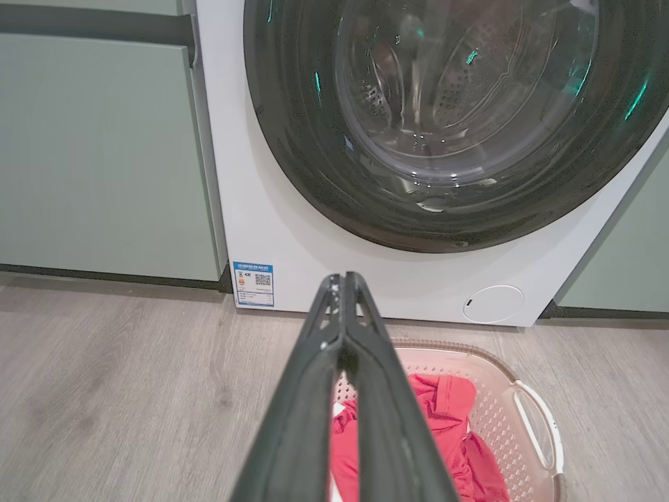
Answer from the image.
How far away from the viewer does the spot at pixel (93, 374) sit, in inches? 23.0 inches.
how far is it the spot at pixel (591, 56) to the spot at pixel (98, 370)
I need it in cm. 84.7 centimetres.
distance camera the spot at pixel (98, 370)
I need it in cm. 59.1 centimetres.
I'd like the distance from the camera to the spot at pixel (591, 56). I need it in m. 0.362 metres.
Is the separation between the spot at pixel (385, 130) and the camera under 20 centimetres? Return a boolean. False
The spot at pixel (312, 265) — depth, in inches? 23.2 inches.
